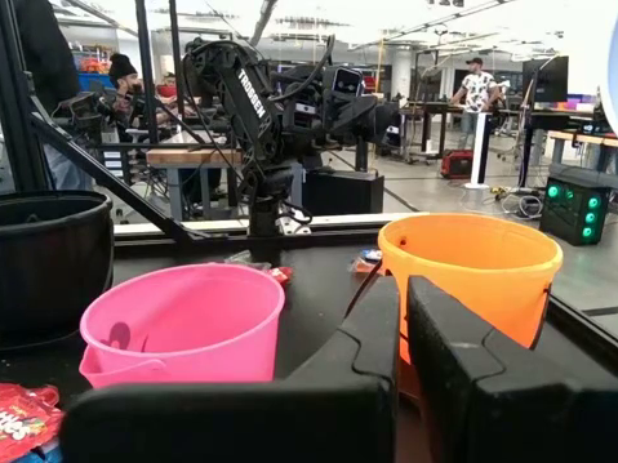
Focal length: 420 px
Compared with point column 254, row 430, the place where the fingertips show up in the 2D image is higher.
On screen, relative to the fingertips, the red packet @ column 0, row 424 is lower.
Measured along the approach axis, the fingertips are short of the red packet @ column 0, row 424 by 14.1 cm.
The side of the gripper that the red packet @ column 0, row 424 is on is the left.
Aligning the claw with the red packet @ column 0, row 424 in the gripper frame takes 27.6 cm left and 19.0 cm down.
